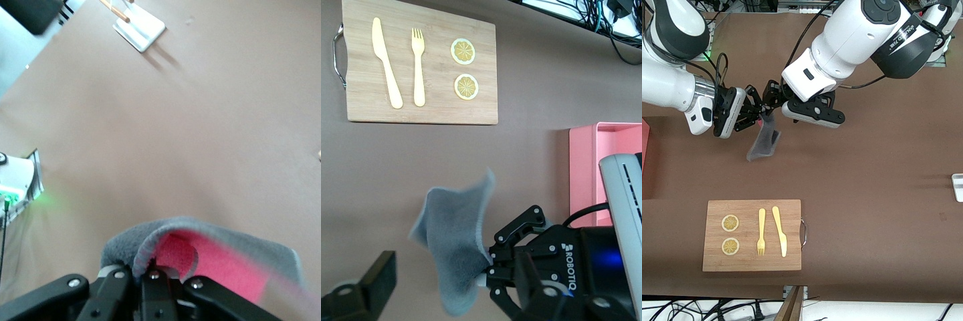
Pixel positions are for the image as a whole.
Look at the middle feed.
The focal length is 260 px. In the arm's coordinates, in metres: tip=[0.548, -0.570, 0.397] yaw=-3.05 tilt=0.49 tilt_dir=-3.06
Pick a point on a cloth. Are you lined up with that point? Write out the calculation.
Cloth: pixel (454, 247)
Where the gripper would land: (371, 179)
Gap right in the image ≈ 0.020 m
Gap up in the image ≈ -0.014 m
Image right, in the arm's axes = (cos(yaw), sin(yaw)) = (cos(-3.05), sin(-3.05)) = (-0.996, -0.091)
Image up, in the arm's axes = (-sin(yaw), cos(yaw)) = (0.091, -0.996)
Move = gap right · image right + gap up · image up = 0.020 · (-0.996, -0.091) + (-0.014) · (0.091, -0.996) = (-0.021, 0.012) m
Target = tip + move = (0.548, -0.570) + (-0.021, 0.012) = (0.527, -0.558) m
Distance to move = √((-0.021)² + 0.012²) = 0.024 m
Lined up (within 0.02 m)? 0.024 ≥ 0.02, so no
